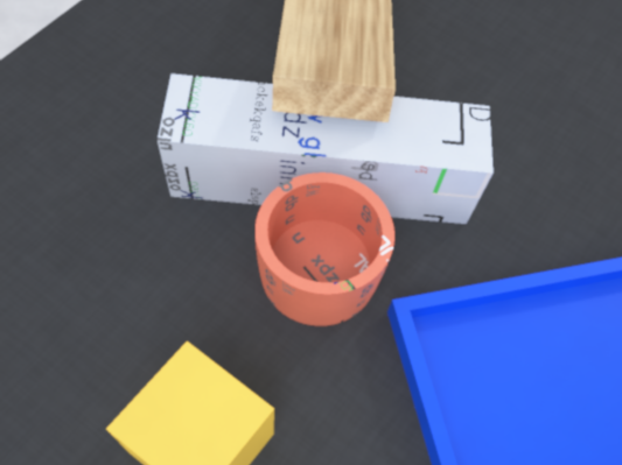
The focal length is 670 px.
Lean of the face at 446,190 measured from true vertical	0 deg
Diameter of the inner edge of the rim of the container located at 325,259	4 centimeters
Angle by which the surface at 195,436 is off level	0 deg
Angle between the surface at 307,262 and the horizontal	0 deg
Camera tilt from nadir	30 deg
